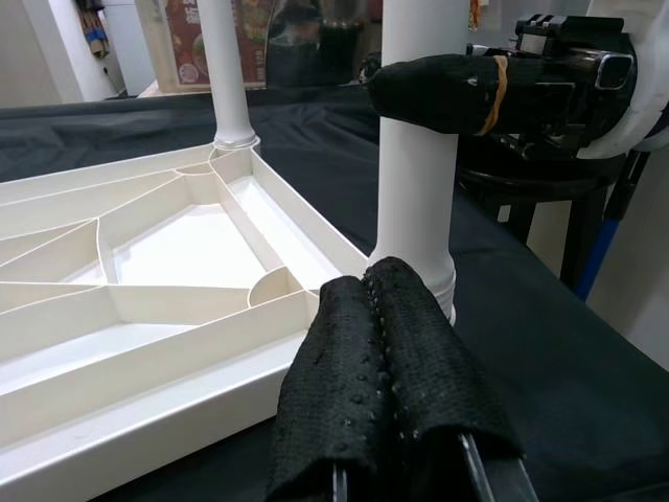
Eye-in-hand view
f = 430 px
Looking at this photo, what's the depth of point <320, 33>?
(a) 84.4 cm
(b) 122.0 cm
(c) 58.4 cm
Answer:
(a) 84.4 cm
Looking at this photo, what's the depth of point <489, 98>?
(a) 47.5 cm
(b) 16.6 cm
(c) 80.5 cm
(d) 28.1 cm
Answer:
(b) 16.6 cm
Looking at this photo, what's the depth of point <26, 170>?
(a) 55.3 cm
(b) 117.3 cm
Answer:
(a) 55.3 cm
Looking at this photo, what's the depth of point <70, 298>?
(a) 27.5 cm
(b) 98.0 cm
(c) 64.2 cm
(d) 42.1 cm
Answer:
(a) 27.5 cm
Looking at this photo, what's the depth of point <346, 67>?
(a) 328.8 cm
(b) 89.3 cm
(c) 171.3 cm
Answer:
(b) 89.3 cm
Looking at this photo, what's the depth of point <191, 258>?
(a) 35.9 cm
(b) 20.5 cm
Answer:
(a) 35.9 cm
